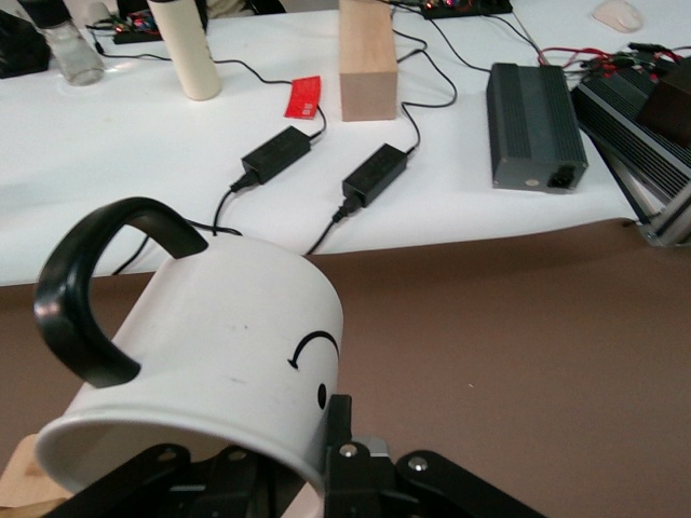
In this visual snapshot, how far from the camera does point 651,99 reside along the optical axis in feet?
2.071

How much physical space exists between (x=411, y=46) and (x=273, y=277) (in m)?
0.866

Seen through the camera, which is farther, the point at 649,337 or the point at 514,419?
the point at 649,337

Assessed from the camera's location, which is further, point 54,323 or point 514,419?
point 514,419

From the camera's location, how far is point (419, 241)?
59.1cm

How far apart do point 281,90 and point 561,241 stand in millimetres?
568

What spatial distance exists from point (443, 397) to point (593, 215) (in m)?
0.368

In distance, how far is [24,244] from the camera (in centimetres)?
60.5

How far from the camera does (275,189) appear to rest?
654mm

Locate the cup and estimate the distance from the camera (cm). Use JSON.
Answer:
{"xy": [217, 356], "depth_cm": 12.9}

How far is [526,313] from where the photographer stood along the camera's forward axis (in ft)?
1.671

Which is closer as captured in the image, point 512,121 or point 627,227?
point 627,227

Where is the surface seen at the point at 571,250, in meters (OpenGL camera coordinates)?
(0.300, 0.017, -0.560)

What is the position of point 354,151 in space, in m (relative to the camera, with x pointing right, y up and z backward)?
(0.010, 0.187, -0.697)

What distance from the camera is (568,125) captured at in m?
0.636

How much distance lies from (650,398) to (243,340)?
1.613 ft

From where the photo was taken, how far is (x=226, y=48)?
0.895 metres

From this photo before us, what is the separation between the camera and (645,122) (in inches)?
25.58
